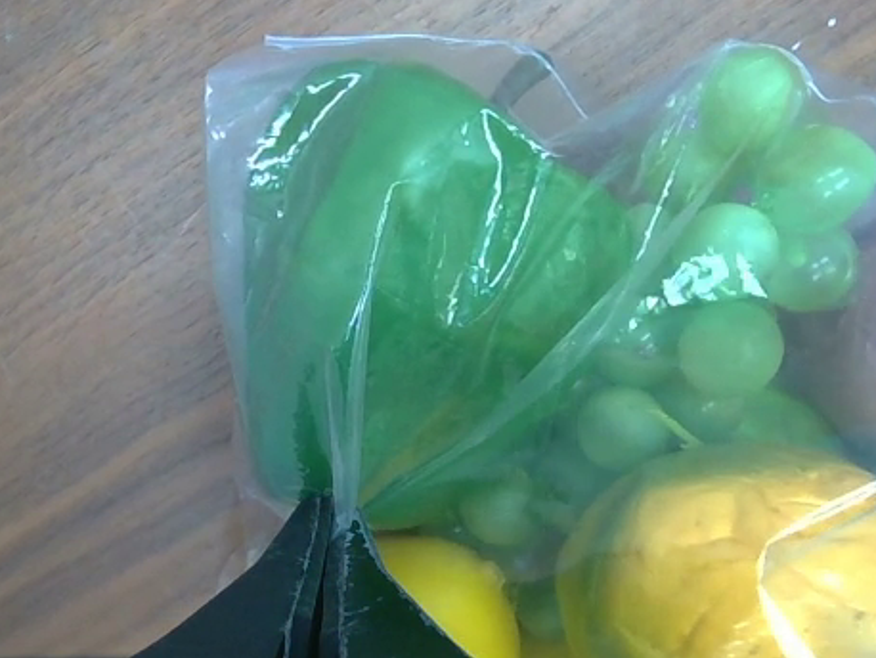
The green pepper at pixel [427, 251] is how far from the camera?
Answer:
Around 13.0 centimeters.
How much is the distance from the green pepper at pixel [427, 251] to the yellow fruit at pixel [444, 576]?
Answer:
Around 6.3 centimeters.
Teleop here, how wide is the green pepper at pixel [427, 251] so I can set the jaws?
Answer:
Around 6.2 centimeters.
